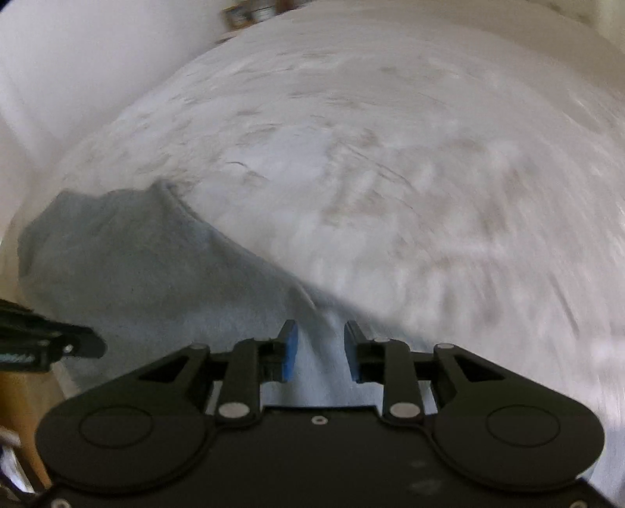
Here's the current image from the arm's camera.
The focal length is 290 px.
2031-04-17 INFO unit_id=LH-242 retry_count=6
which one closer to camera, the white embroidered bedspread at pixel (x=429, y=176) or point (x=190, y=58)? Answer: white embroidered bedspread at pixel (x=429, y=176)
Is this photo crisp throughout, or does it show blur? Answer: It shows blur, with much of the scene looking soft and smeared.
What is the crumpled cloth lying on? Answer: A pale, patterned bedspread
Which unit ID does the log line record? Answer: LH-242
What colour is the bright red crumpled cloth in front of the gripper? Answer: Grey
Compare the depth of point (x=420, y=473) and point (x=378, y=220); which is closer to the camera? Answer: point (x=420, y=473)
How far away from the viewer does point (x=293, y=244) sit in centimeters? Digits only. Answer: 24
